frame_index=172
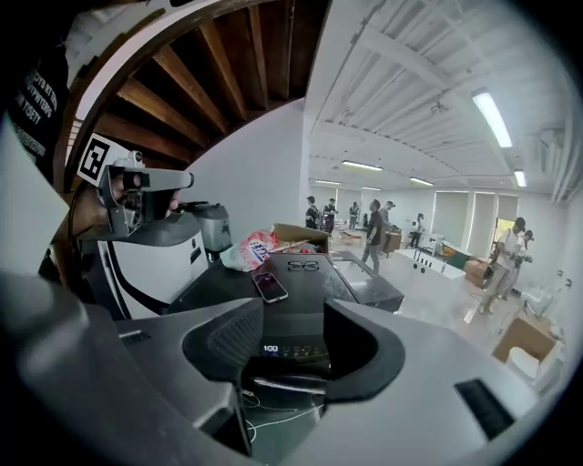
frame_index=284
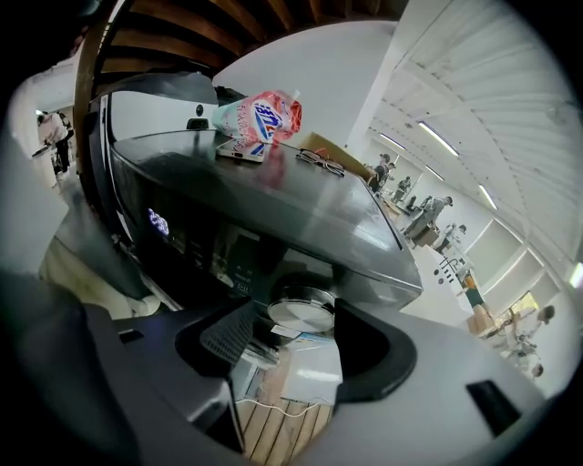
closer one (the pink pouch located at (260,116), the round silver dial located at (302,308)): The round silver dial
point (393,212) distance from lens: 3.98 m
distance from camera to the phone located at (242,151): 0.21 m
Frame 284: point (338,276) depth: 0.10 m
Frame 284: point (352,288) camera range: 0.10 m
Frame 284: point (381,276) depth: 0.10 m
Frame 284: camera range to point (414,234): 3.10 m
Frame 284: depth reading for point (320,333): 0.16 m
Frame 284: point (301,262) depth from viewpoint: 0.10 m
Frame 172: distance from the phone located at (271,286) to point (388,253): 4.55 m
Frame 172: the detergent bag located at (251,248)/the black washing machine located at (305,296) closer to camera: The black washing machine
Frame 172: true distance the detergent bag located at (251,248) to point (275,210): 1.18 m
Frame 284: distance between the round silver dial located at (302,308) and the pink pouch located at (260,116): 0.47 m
